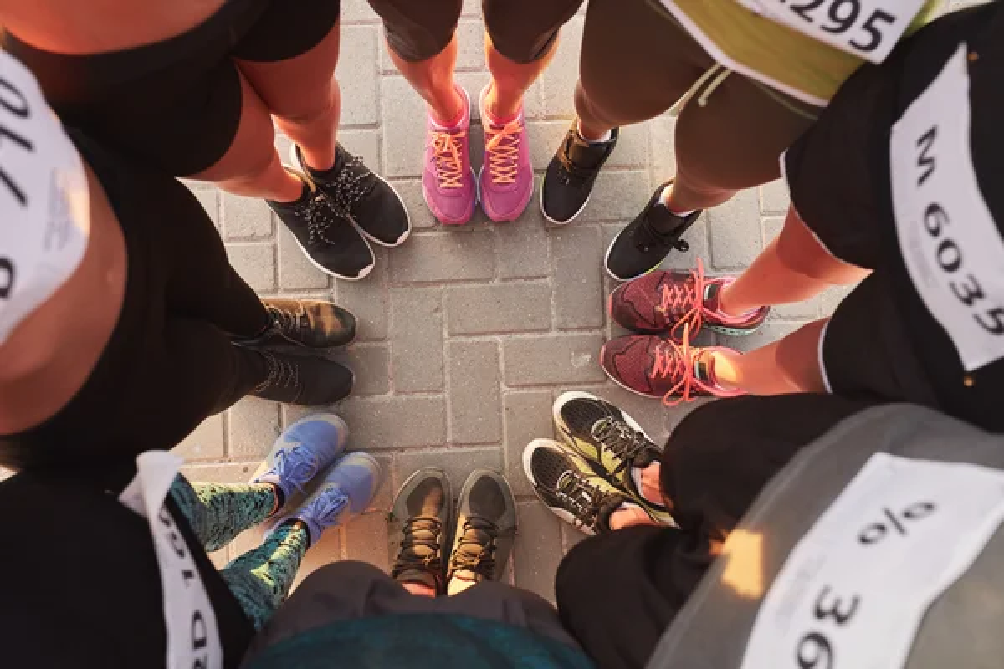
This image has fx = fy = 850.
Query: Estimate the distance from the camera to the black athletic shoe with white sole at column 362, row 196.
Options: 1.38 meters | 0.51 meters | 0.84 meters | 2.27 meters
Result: 1.38 meters
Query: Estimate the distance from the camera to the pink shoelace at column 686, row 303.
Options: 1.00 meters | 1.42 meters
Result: 1.42 meters
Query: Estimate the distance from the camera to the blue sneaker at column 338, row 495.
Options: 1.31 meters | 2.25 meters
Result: 1.31 meters
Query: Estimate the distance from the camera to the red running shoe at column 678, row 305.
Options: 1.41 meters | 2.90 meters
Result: 1.41 meters
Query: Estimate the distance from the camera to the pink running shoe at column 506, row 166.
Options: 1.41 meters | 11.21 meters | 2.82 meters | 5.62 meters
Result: 1.41 meters
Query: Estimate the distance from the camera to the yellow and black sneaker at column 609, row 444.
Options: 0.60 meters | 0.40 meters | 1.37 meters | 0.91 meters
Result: 1.37 meters
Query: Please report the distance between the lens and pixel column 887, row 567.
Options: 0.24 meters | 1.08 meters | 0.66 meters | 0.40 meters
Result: 0.66 meters
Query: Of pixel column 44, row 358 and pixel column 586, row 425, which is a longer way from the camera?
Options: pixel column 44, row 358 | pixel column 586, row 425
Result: pixel column 586, row 425
